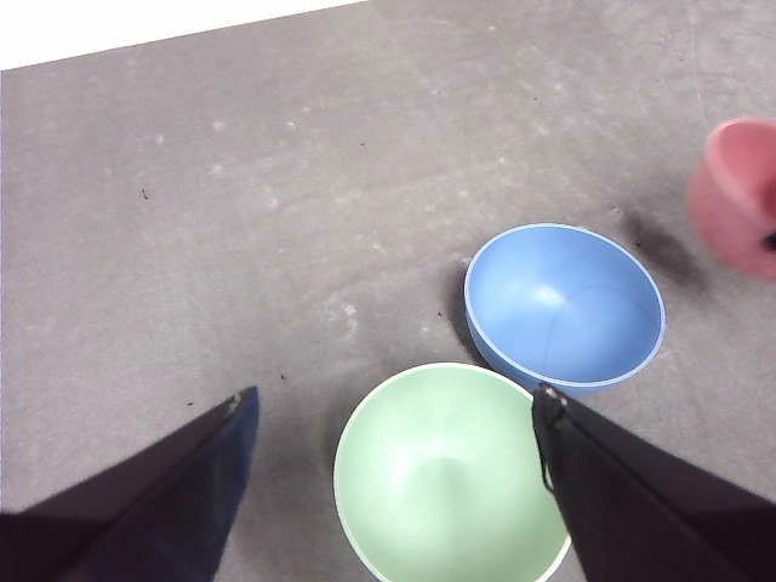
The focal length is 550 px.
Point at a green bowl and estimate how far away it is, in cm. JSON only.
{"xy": [441, 479], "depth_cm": 39.6}
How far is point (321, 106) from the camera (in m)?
0.650
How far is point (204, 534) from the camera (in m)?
0.102
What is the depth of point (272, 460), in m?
0.413
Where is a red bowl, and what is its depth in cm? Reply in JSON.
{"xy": [734, 200], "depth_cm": 40.0}
